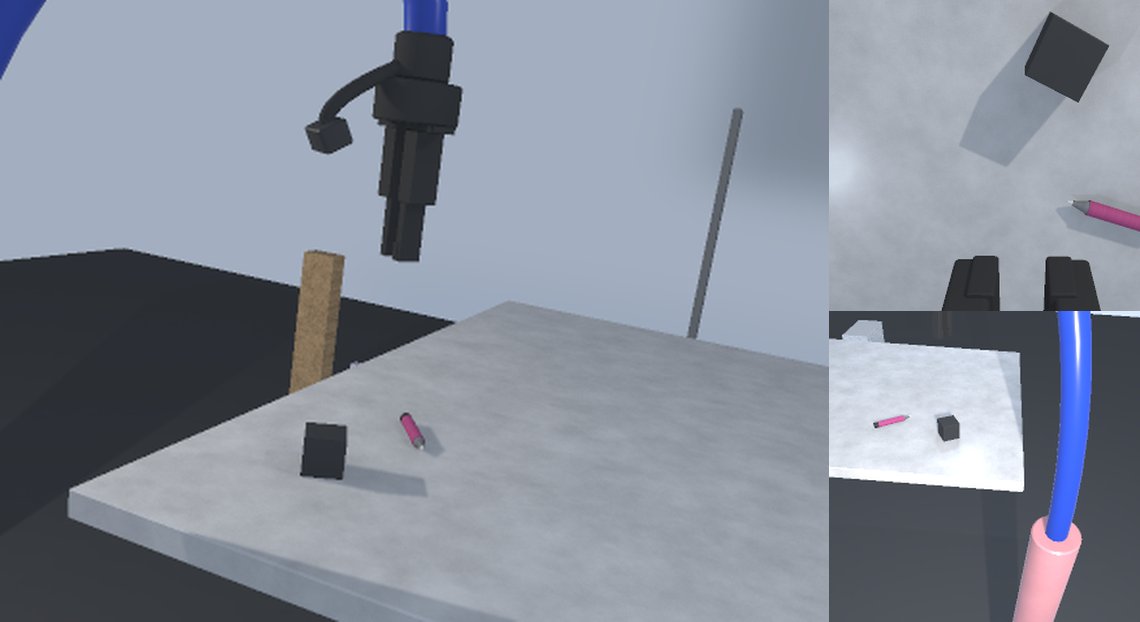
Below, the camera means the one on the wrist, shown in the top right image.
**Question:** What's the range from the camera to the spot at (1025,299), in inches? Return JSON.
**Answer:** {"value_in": 16.0}

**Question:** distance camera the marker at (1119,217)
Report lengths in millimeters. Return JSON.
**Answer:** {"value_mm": 345}

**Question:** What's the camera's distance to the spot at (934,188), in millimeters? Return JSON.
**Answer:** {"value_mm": 367}

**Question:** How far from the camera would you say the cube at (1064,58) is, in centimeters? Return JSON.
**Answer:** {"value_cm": 27.4}

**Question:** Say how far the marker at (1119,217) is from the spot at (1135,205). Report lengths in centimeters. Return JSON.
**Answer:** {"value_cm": 2.3}

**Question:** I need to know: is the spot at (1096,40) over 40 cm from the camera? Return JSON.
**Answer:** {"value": false}

